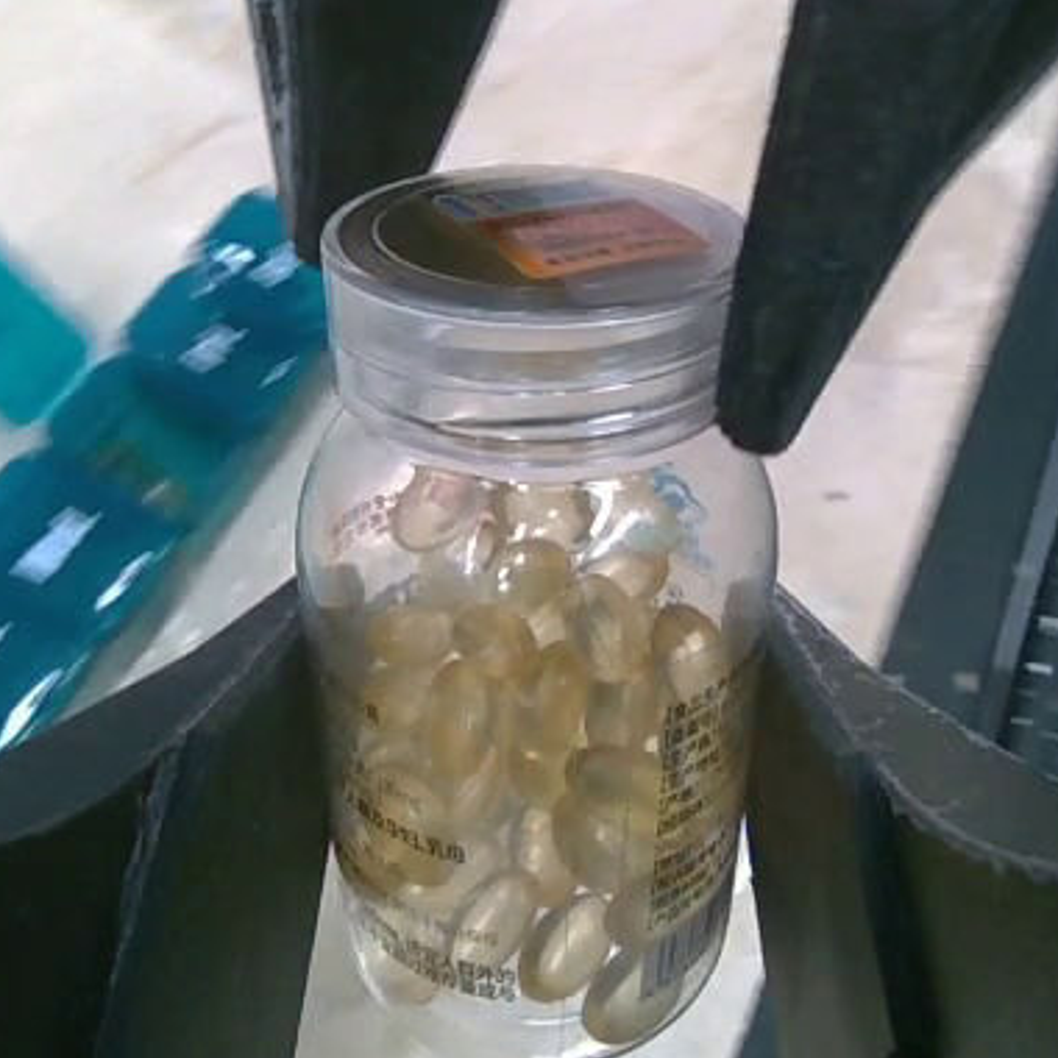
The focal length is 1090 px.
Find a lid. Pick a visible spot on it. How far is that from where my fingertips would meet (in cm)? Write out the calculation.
Where the fingertips would meet: pixel (545, 606), depth ≈ 14.8 cm
Lid: pixel (522, 313), depth ≈ 8.5 cm
Forward = object depth − fingertip depth = 8.5 − 14.8 = -6.3 cm
Right of the fingertips ≈ 0.2 cm
Down from the fingertips ≈ -3.3 cm
Distance = √(forward² + right² + down²) = √((-6.3)² + 0.2² + (-3.3)²) = 7.1 cm
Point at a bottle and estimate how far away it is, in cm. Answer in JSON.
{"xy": [535, 535], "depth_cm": 9.5}
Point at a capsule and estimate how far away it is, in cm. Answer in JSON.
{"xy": [566, 948], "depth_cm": 11.3}
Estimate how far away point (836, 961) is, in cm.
8.6
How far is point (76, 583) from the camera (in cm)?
22.4
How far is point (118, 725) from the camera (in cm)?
9.2
